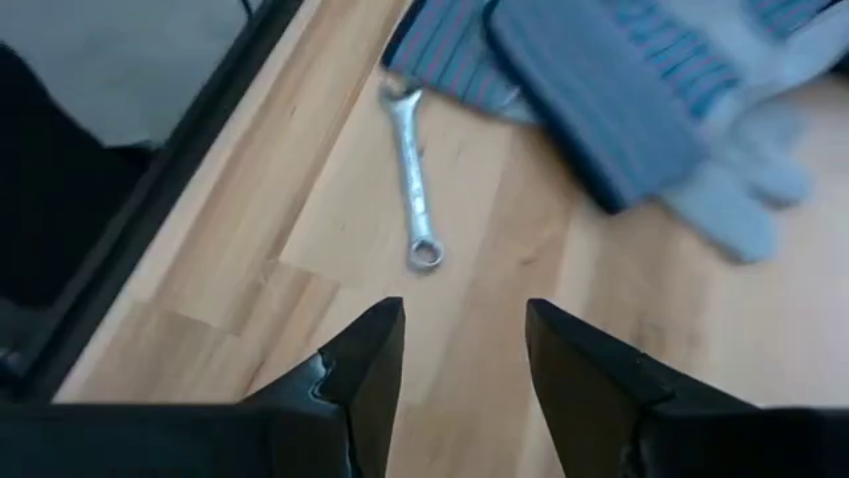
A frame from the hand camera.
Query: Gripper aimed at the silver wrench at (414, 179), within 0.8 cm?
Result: No
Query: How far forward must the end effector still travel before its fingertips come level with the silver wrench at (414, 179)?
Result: 12.2 cm
